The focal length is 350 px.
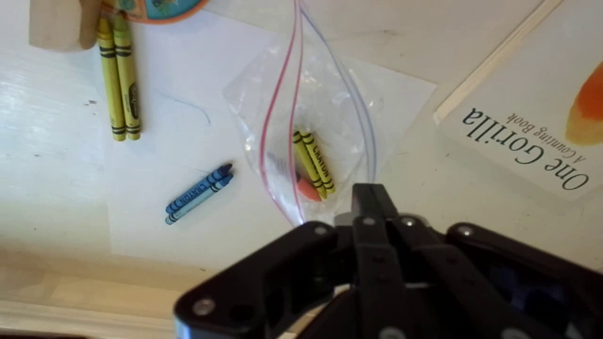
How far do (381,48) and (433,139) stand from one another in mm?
88

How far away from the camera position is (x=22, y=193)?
0.30 metres

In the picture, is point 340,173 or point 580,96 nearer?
point 580,96

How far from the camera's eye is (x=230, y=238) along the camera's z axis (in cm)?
34.8

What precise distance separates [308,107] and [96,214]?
0.23m

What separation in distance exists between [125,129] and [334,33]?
0.16 meters

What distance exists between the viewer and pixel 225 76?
0.737 ft

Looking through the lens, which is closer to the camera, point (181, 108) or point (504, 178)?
point (181, 108)

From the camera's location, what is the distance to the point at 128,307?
38.7cm

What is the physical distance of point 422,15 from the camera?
0.652 ft

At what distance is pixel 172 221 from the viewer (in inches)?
12.49

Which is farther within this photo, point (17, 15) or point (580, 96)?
point (580, 96)

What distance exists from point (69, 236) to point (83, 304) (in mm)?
87

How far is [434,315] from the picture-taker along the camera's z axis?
0.281 feet

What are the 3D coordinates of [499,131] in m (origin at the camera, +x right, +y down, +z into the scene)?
(0.137, -0.028, 0.242)

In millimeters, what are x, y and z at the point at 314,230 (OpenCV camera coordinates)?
(4, 20, 118)

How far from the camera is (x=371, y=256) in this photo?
98 mm
